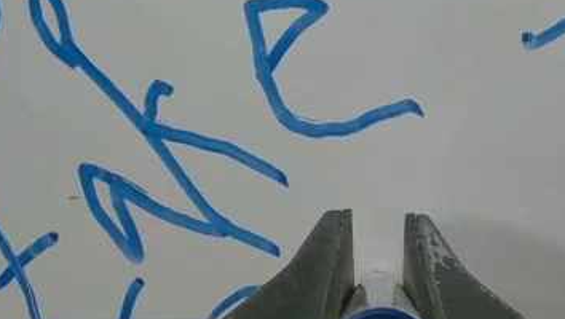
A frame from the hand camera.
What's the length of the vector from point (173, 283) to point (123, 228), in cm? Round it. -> Looks like 2 cm.
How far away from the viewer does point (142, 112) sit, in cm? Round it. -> Its depth is about 20 cm.
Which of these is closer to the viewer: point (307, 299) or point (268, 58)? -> Point (307, 299).
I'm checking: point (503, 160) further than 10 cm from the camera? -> yep
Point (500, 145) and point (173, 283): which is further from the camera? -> Point (173, 283) is further.
